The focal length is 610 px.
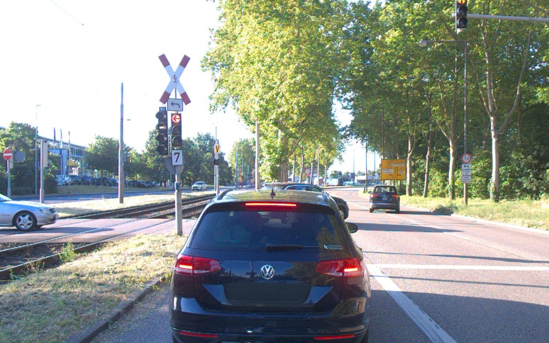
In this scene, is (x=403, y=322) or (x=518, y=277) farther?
(x=518, y=277)

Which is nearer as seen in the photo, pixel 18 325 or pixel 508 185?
pixel 18 325

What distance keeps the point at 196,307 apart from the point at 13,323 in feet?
8.27

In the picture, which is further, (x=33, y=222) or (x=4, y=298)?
(x=33, y=222)

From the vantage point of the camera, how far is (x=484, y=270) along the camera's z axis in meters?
11.2

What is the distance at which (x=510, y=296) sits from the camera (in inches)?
332

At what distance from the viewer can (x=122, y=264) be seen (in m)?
10.4

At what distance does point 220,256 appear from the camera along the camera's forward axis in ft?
15.7

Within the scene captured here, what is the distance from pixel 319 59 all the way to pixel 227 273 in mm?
32213

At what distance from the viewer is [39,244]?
15.2 meters

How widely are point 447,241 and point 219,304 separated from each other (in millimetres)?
13060

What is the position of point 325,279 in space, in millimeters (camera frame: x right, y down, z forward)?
(394, 798, 4673)

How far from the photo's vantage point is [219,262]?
4.78 m

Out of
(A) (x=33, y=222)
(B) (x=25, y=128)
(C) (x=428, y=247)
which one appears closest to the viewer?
(C) (x=428, y=247)

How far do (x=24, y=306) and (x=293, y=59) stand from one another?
94.9ft

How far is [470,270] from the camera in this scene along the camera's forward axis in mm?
11066

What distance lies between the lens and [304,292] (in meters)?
4.69

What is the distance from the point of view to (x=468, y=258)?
12.9m

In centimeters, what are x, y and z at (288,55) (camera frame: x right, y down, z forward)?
(85, -650, 3579)

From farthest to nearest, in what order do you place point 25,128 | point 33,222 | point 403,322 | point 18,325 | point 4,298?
point 25,128 > point 33,222 > point 4,298 > point 403,322 > point 18,325

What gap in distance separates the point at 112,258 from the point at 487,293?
661 centimetres

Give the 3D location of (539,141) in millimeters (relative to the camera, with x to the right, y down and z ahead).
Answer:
(21834, -2411, 49249)

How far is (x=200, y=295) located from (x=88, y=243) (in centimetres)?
1137
